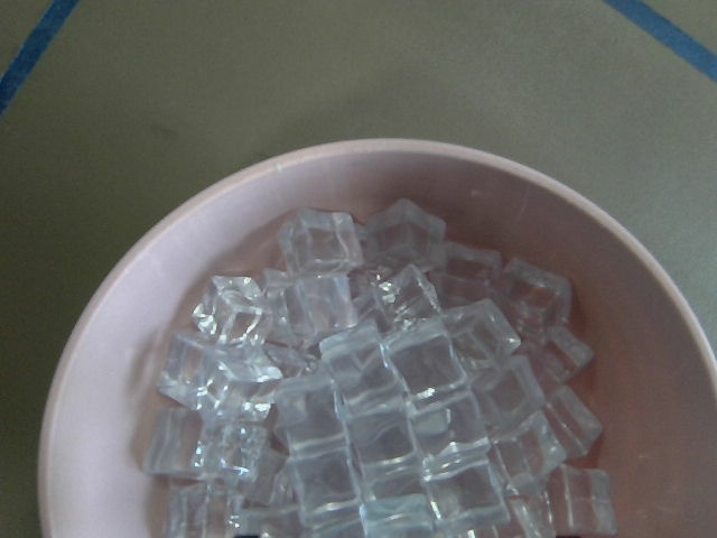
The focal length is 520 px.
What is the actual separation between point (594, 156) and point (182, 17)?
0.667ft

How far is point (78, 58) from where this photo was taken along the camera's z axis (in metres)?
0.241

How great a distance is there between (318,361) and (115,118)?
0.153 m

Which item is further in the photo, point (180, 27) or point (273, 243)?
point (180, 27)

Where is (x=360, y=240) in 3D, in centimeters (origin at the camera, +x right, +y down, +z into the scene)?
(0.0, -1.0, 19.9)

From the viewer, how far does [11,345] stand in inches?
9.68

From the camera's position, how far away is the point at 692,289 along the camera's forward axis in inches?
9.73

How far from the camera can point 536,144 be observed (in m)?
0.243

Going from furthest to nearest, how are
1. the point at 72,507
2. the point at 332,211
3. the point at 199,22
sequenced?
the point at 199,22 > the point at 332,211 > the point at 72,507

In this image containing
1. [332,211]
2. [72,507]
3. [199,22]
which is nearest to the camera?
[72,507]

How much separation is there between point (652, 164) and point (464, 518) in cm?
18.1

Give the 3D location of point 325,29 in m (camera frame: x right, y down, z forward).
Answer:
(-0.016, -0.111, 0.241)

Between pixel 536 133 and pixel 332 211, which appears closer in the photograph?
pixel 332 211

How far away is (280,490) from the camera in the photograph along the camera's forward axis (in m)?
0.190

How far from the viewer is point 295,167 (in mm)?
146

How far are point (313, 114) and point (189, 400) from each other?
13.7 centimetres

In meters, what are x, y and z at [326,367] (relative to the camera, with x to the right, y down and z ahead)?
(-0.012, 0.036, 0.185)

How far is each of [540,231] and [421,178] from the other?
4.4cm

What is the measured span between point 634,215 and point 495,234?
0.094 metres

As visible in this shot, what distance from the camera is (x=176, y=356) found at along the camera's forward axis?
0.639 feet

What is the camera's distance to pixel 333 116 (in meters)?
0.242

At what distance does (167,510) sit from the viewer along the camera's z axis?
19.6cm

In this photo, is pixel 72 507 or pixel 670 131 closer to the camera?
pixel 72 507
